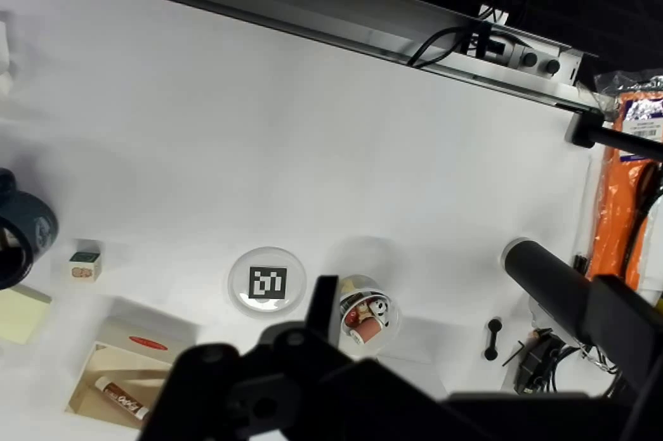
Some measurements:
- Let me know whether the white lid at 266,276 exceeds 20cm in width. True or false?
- False
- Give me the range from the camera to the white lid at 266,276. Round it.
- The white lid at 266,276 sits about 72cm away.
